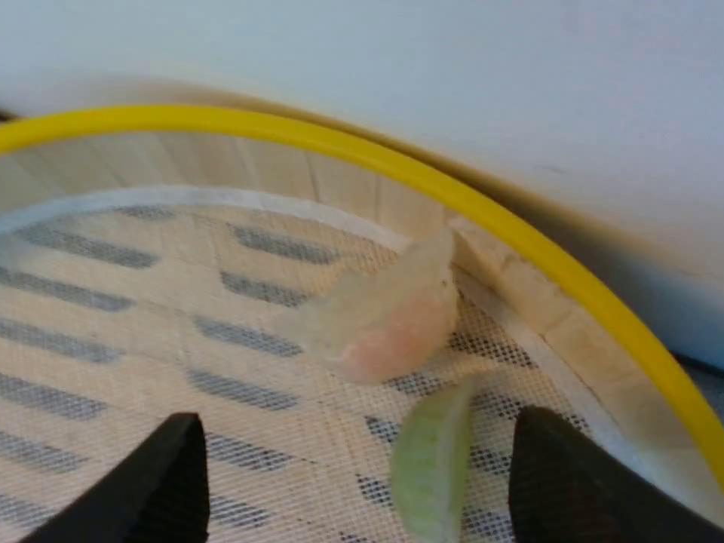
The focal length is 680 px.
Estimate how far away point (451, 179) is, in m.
0.15
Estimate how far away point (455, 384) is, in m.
0.17
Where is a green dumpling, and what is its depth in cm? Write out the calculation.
Location: (432, 459)
Edge pixels: (392, 451), (470, 461)
Size in the image = sqrt((470 - 392)**2 + (461 - 451)**2) = 79 px
True size ~ 1.9 cm
Distance from the camera = focal length * true size / size in the image = 680 * 1.9 / 79 = 16.4 cm
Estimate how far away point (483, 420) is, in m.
0.17
